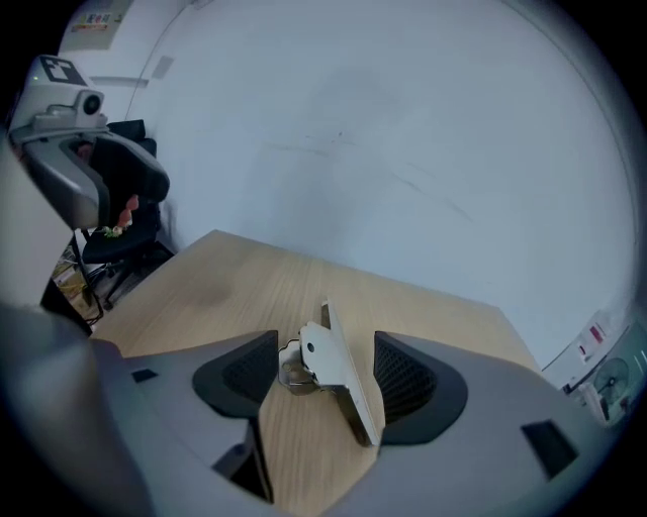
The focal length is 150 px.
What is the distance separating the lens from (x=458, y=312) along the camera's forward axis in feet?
0.95

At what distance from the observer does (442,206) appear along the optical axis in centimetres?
38.9

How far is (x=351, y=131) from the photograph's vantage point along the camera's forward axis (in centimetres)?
37.9

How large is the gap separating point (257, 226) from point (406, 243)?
0.55 m

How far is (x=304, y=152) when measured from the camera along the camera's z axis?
1.443 ft

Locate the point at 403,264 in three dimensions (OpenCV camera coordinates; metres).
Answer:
(0.284, 0.024, 0.499)

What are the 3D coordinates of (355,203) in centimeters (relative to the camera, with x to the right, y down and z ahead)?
(10.3, -17.2, 46.8)

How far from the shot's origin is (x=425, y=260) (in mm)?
472

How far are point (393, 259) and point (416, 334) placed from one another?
1.091 feet

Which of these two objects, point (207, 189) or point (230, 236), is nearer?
point (230, 236)

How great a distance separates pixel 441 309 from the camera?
28.1 centimetres

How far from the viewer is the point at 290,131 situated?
41.8 centimetres

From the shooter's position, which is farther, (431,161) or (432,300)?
(431,161)

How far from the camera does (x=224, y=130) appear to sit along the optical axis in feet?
1.38

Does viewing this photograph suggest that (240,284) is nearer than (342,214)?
Yes

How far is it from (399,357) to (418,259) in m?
0.51

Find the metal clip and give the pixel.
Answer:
(330, 366)

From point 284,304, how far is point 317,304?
4.8cm
